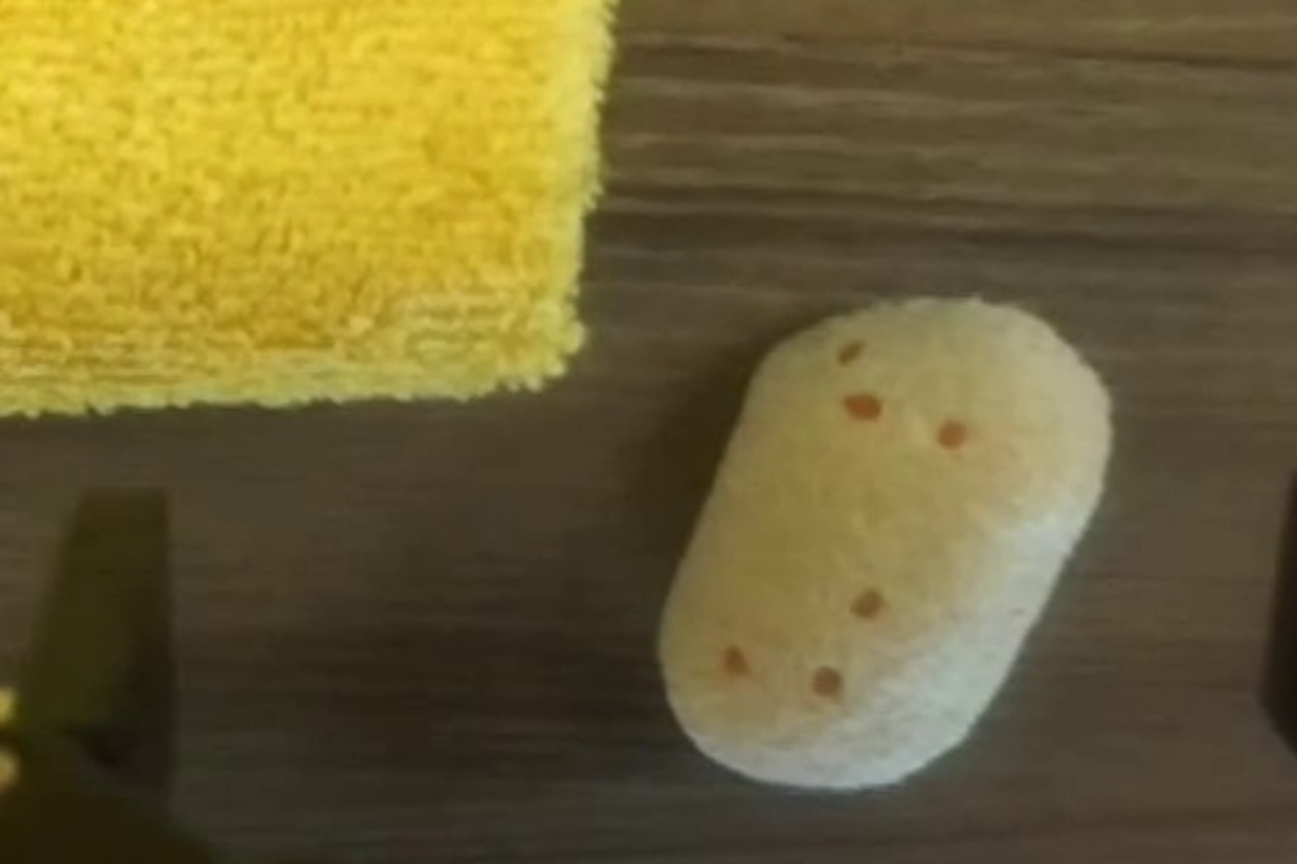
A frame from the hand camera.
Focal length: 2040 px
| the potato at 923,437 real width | 0.039 m. |
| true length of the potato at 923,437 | 0.060 m. |
